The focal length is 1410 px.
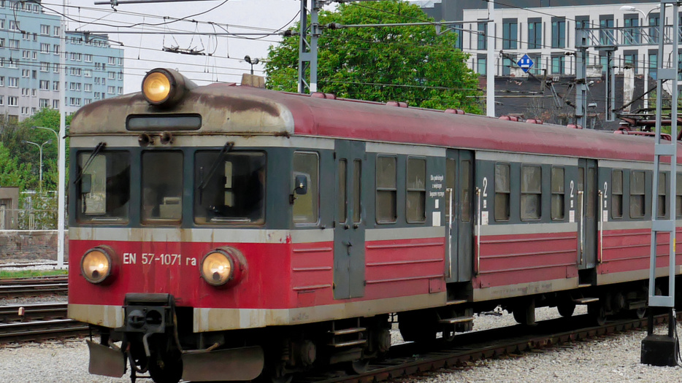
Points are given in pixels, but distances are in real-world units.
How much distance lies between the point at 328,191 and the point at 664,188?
1136 centimetres

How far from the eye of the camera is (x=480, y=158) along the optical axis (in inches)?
700

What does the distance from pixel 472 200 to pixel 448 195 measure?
2.32 ft

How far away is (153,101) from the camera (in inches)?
557

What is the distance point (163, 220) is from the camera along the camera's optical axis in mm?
14093

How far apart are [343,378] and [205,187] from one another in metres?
2.83

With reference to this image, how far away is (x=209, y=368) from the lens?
13825 millimetres

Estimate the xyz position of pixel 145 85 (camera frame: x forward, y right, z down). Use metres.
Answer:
(14.17, -1.95, -1.06)

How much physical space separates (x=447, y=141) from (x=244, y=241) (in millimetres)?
4064

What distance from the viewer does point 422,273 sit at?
53.8 feet

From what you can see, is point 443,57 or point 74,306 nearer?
point 74,306

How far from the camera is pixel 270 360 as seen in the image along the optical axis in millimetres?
14464

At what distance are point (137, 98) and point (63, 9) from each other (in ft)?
87.9

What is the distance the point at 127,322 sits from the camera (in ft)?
45.0

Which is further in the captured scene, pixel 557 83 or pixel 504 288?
pixel 557 83

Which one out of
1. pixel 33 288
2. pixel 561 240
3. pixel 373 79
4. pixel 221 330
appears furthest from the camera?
pixel 373 79

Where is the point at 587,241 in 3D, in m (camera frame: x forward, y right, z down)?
(21.23, 3.73, 0.76)

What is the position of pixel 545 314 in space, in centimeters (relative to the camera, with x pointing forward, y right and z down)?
(2630, 382, 231)

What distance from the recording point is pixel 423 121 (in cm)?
1648

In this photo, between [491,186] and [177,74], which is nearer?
[177,74]

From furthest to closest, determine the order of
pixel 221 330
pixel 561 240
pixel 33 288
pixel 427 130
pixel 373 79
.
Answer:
pixel 373 79, pixel 33 288, pixel 561 240, pixel 427 130, pixel 221 330

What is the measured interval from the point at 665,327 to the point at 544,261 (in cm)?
455

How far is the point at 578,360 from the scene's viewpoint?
18473 millimetres
